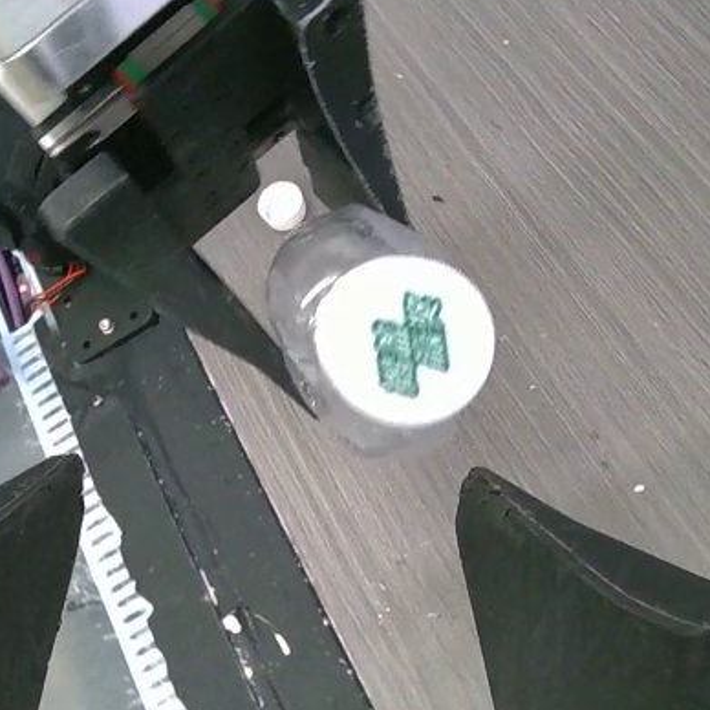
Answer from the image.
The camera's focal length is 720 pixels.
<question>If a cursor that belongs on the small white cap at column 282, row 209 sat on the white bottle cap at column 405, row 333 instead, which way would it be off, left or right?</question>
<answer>right</answer>
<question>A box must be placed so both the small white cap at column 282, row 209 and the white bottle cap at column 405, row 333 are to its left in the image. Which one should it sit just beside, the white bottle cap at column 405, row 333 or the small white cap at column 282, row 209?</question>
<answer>the white bottle cap</answer>
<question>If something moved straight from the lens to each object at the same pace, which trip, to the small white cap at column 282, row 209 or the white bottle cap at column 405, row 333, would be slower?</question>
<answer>the small white cap</answer>
